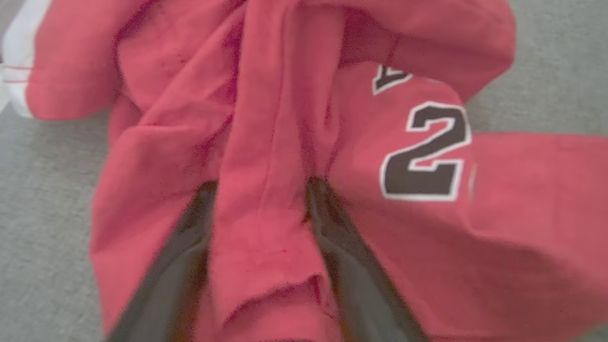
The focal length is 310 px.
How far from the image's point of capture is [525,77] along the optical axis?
12.0cm

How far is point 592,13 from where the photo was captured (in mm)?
135

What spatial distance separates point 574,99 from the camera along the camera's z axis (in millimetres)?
115

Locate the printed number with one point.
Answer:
(425, 151)

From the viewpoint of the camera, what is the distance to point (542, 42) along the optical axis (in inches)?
4.98

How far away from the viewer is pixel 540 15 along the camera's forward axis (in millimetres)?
133

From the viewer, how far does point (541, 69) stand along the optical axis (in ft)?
0.396
